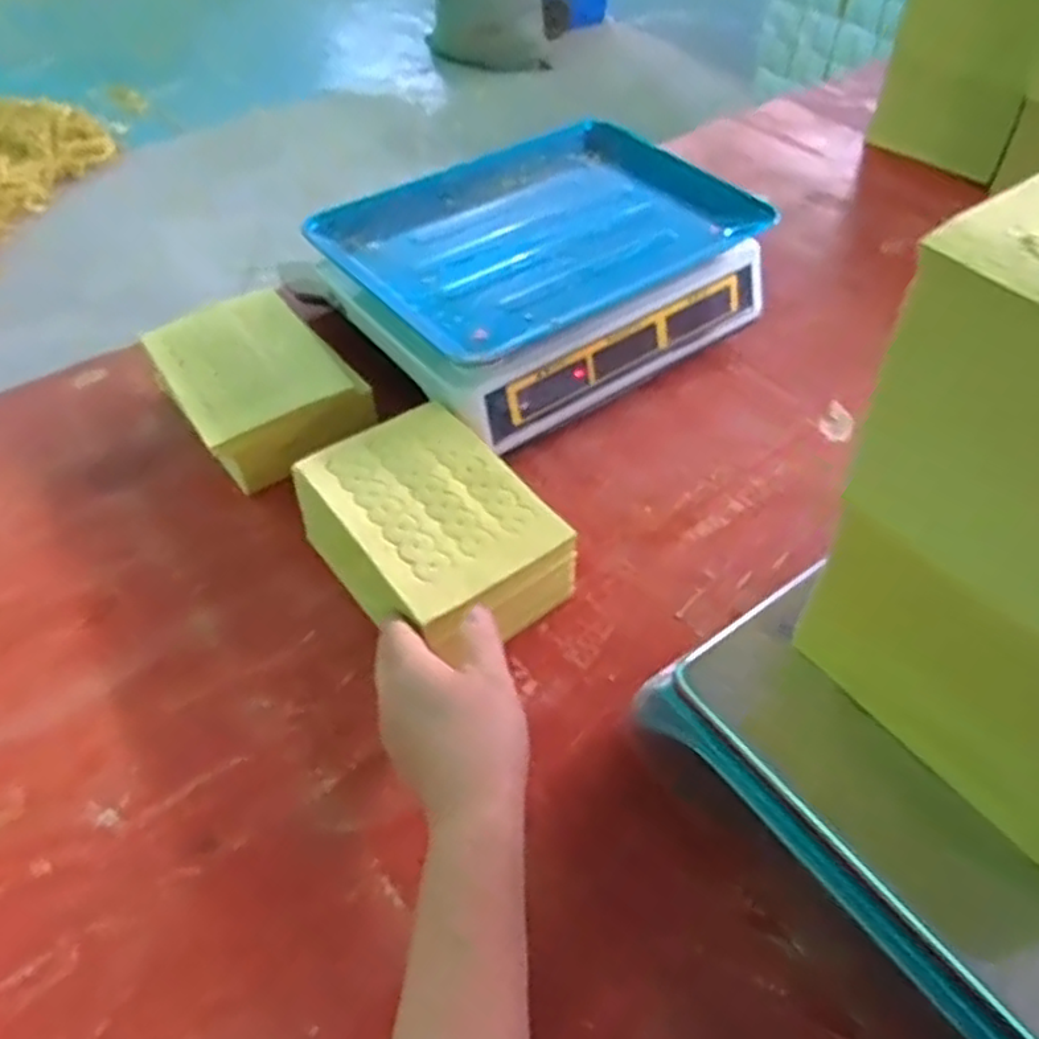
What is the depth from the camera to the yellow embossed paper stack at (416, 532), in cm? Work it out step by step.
Opposite edges: (332, 444), (520, 632)
Physical span across the view ≈ 17.2 cm
Span in the image = √((520 - 332)² + (632 - 444)²) = 266 px
Focal length ≈ 810 px
Distance from the camera = focal length × physical span / span in the image = 810 × 17.2 / 266 = 52.4 cm
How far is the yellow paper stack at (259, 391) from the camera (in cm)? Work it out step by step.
Opposite edges: (189, 313), (288, 477)
Physical span across the view ≈ 15.3 cm
Span in the image = √((288 - 189)² + (477 - 313)²) = 192 px
Distance from the camera = focal length × physical span / span in the image = 810 × 15.3 / 192 = 64.5 cm
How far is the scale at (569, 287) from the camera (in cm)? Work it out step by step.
Opposite edges: (408, 376), (766, 200)
Physical span across the view ≈ 34.5 cm
Span in the image = √((766 - 408)² + (376 - 200)²) = 399 px
Distance from the camera = focal length × physical span / span in the image = 810 × 34.5 / 399 = 70.0 cm
